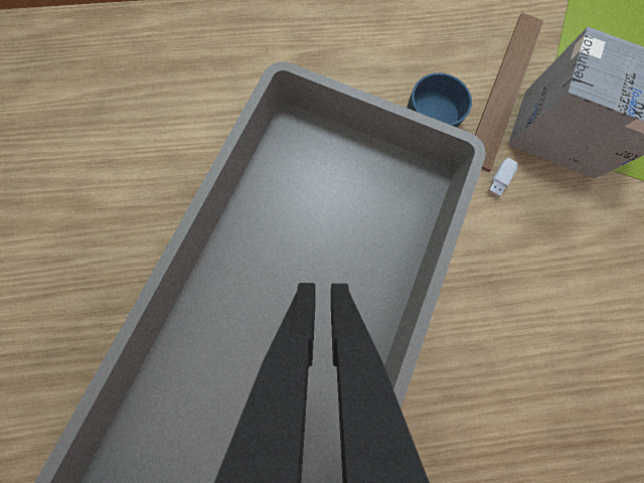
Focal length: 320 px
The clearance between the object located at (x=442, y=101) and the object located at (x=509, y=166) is 6 cm.
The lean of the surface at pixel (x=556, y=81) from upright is 0°.
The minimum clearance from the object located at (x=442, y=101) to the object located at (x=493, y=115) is 2 cm.
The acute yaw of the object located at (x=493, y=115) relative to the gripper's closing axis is 66°.
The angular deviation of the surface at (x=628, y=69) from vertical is 90°.
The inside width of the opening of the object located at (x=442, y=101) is 5 cm.
